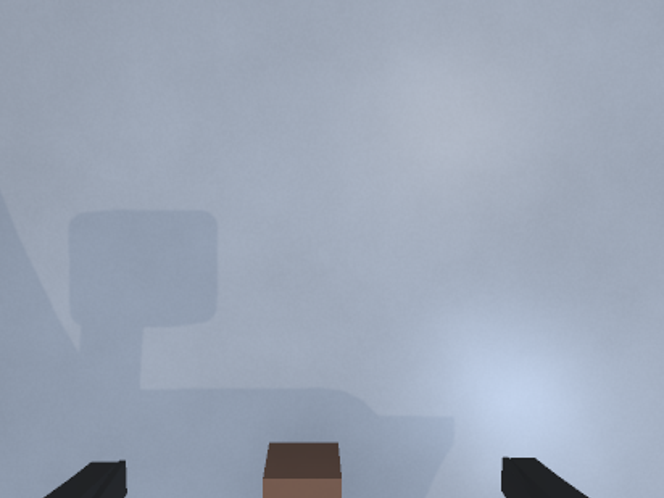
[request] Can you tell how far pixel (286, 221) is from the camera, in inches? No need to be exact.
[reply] about 5 in
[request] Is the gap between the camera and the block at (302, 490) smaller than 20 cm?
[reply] yes
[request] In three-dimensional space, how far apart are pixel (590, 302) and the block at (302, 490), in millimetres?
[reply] about 87 mm
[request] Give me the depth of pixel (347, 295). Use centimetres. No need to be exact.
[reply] about 14 cm
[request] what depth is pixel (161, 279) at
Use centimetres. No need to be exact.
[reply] about 14 cm
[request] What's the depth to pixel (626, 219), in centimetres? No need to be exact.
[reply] about 14 cm
